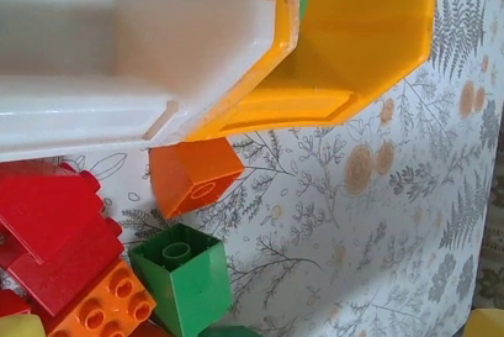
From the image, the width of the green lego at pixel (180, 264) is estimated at 3.7 centimeters.
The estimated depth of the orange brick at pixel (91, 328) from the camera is 18.7 centimeters.
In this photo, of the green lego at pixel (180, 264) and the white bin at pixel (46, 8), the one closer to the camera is the white bin.
